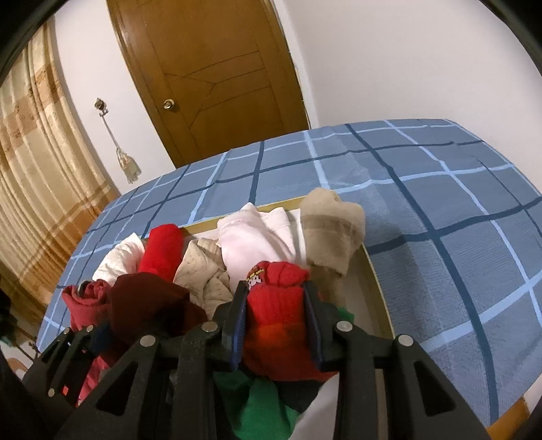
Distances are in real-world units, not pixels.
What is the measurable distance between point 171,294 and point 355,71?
1.013 m

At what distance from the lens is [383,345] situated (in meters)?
0.068

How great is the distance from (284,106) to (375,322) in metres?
1.321

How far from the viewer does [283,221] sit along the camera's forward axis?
208 mm

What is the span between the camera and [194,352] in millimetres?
62

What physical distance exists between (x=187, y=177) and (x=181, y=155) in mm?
834

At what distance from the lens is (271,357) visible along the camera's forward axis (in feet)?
0.298

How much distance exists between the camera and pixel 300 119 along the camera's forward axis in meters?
1.220

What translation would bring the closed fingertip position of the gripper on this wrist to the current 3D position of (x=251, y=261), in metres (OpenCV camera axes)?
(-0.018, -0.016, 0.024)

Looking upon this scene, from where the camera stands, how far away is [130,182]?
3.512 feet

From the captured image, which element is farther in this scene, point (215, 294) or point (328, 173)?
point (328, 173)

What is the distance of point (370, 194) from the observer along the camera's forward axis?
0.781 feet

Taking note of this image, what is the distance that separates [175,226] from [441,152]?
44.7cm

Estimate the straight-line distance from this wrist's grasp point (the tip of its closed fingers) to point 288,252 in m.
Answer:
0.061

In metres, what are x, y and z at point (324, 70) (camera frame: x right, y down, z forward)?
(0.273, -0.880, 0.843)

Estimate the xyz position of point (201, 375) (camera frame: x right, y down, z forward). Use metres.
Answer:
(-0.023, 0.045, 0.052)

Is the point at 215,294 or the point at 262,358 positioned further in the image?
the point at 215,294

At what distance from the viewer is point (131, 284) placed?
0.103m

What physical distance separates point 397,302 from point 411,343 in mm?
93

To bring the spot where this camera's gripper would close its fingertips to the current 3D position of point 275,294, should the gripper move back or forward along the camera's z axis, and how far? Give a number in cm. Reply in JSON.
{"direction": "back", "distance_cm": 2.8}

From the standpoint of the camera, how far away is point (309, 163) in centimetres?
33.1

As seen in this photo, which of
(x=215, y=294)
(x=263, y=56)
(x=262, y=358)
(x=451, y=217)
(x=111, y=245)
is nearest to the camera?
(x=262, y=358)

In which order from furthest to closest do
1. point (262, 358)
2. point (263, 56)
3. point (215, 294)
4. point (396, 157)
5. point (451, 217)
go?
point (263, 56)
point (396, 157)
point (451, 217)
point (215, 294)
point (262, 358)

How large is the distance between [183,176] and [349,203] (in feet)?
1.421

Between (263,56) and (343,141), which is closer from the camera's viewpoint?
(343,141)

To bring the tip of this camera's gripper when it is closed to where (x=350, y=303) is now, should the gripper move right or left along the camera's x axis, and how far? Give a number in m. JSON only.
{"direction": "right", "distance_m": 0.060}

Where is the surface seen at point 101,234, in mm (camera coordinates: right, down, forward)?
(-452, 2, 409)
